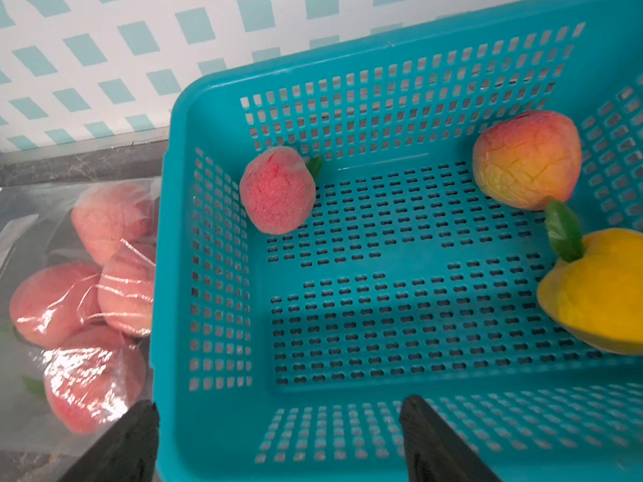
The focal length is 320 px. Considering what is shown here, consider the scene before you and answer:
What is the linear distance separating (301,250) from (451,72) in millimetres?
180

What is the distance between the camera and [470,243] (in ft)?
0.970

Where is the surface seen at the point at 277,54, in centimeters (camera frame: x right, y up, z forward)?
(-4.9, 18.5, 33.8)

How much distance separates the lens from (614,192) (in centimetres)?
27.9

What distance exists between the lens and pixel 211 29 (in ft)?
1.002

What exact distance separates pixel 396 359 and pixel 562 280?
0.122m

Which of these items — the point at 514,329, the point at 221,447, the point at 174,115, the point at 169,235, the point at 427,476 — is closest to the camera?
the point at 427,476

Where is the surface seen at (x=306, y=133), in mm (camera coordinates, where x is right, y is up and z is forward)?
(-15, 90, 288)

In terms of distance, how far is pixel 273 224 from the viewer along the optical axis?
0.865 ft

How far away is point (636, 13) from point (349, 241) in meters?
0.243

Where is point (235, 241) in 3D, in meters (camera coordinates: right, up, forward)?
(-0.076, 0.000, 0.267)

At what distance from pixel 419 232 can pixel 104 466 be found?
27.5 cm

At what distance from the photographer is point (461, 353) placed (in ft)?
0.864

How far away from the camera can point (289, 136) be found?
0.288m

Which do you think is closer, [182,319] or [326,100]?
[182,319]

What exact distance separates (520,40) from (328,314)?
0.785ft

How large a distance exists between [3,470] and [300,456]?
29.4 cm

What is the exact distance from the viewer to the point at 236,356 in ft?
0.752

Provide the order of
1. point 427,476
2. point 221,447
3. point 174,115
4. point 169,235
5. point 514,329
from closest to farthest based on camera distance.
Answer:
point 427,476 < point 221,447 < point 169,235 < point 174,115 < point 514,329

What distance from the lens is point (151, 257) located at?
9.39 inches

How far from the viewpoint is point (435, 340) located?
26.6 cm

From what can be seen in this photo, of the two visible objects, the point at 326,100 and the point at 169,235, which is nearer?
the point at 169,235

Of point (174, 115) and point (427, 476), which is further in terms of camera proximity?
point (174, 115)
